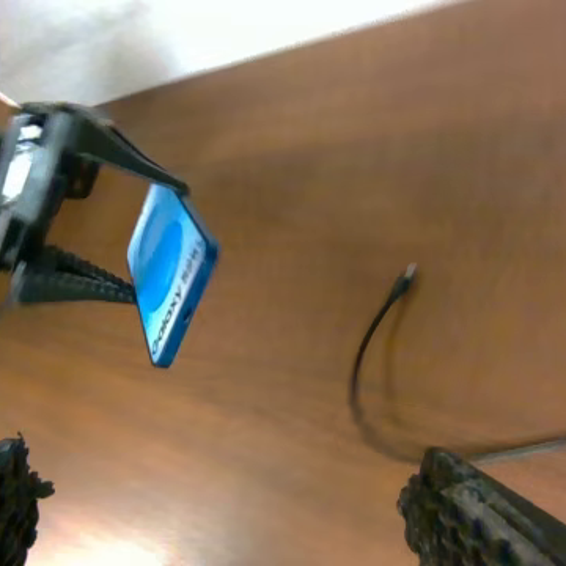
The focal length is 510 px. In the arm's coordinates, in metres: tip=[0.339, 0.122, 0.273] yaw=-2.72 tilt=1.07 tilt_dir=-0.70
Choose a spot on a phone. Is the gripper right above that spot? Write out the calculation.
Phone: at (173, 244)
Going straight down, the gripper lands at: (538, 522)
Offset right in the image ~ -0.113 m
Offset up in the image ~ 0.137 m
Image right, in the arm's axes = (cos(yaw), sin(yaw)) = (cos(-2.72), sin(-2.72)) = (-0.912, -0.409)
Image up, in the arm's axes = (-sin(yaw), cos(yaw)) = (0.409, -0.912)
Move = offset right * image right + offset up * image up = -0.113 * (-0.912, -0.409) + 0.137 * (0.409, -0.912) = (0.159, -0.079) m
Target = tip + move = (0.339, 0.122) + (0.159, -0.079) = (0.498, 0.043) m
Distance to move = sqrt(0.159**2 + (-0.079)**2) = 0.178 m
Lined up (within 0.02 m)? 0.178 >= 0.02, so no
